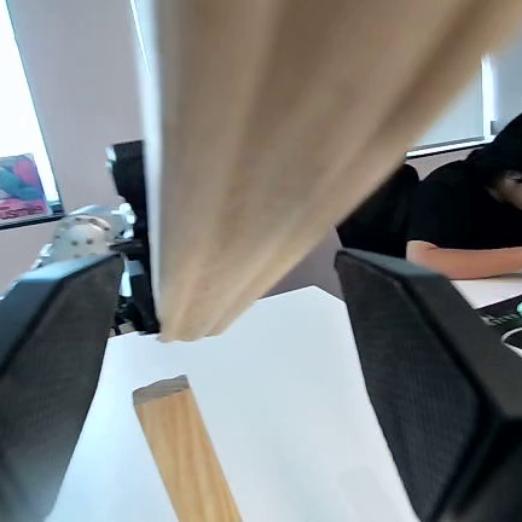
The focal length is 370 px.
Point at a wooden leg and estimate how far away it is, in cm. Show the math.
Location: (164, 404)
Edge pixels: (159, 466), (211, 446)
Size in the image = sqrt((211 - 159)^2 + (466 - 446)^2) = 56 px
Actual size ≈ 3.2 cm
Distance = focal length * actual size / size in the image = 370 * 3.2 / 56 = 21.1 cm
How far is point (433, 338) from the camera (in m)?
0.061
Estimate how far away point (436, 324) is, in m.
0.062
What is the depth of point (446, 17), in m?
0.060
